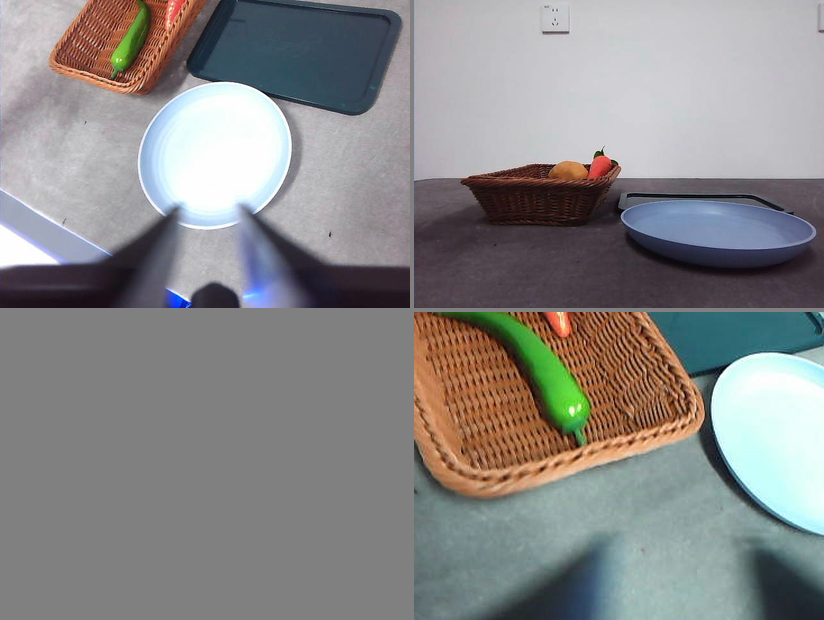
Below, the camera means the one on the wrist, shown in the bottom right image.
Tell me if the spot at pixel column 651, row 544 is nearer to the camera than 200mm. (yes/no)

No.

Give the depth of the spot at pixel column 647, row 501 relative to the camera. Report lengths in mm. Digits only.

398

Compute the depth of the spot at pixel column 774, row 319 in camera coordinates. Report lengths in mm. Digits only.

562

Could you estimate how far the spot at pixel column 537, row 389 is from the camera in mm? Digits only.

396

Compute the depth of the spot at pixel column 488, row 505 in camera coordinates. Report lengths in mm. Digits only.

369

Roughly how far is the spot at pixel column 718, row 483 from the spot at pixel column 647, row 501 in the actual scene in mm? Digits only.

69

